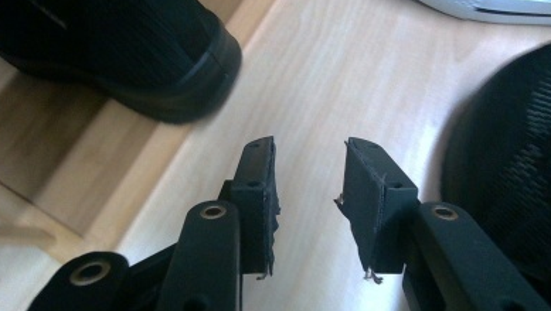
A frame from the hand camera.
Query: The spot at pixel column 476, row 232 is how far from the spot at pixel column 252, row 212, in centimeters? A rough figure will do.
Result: About 5 cm.
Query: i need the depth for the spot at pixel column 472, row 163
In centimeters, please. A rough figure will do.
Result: About 17 cm.
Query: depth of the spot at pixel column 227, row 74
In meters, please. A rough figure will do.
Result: About 0.21 m.
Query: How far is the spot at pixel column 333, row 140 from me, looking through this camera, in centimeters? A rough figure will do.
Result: About 22 cm.
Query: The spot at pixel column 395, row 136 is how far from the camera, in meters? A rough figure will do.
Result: About 0.22 m.
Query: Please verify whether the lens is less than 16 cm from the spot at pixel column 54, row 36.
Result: Nope.
